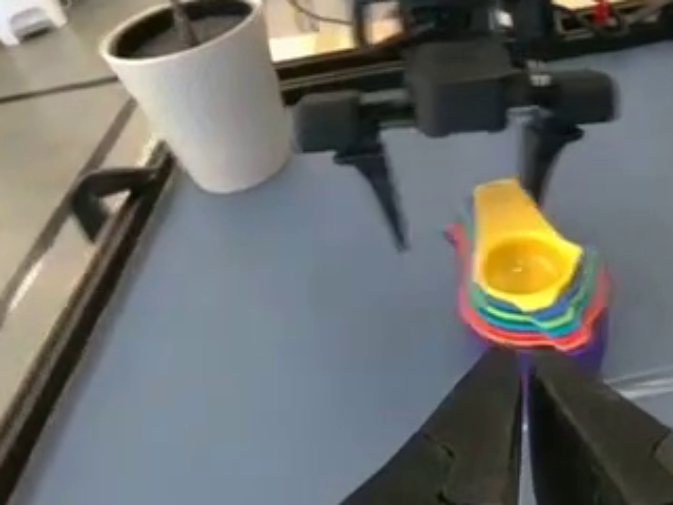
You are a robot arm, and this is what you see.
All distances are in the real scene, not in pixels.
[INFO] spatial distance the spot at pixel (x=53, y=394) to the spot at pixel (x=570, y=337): 34.5 centimeters
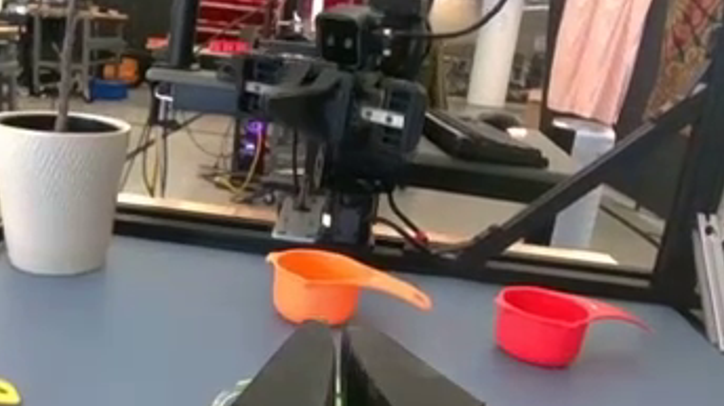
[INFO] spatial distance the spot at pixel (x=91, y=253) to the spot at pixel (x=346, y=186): 27.9 centimeters
